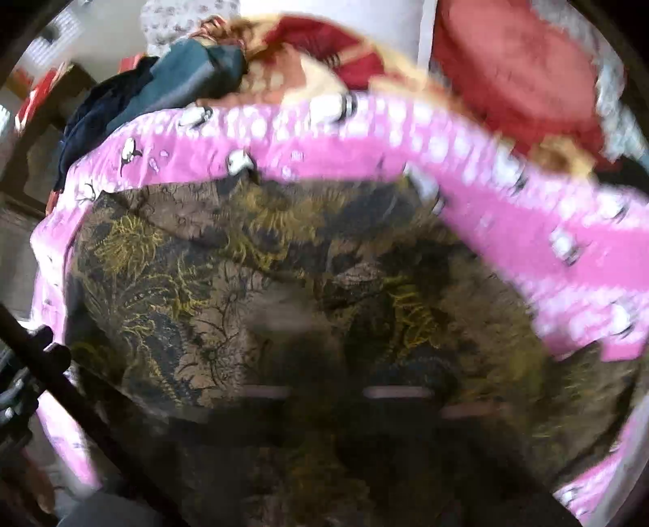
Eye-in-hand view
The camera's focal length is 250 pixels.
Need the closer of the surface at (x=458, y=86) and the surface at (x=136, y=136) to the camera.
Answer:
the surface at (x=136, y=136)
Which is nearer to the camera, would you say: the surface at (x=452, y=368) or the surface at (x=239, y=141)?
Answer:
the surface at (x=452, y=368)
Could you estimate how far the surface at (x=271, y=116) is from the camera?
Answer:
8.7 inches
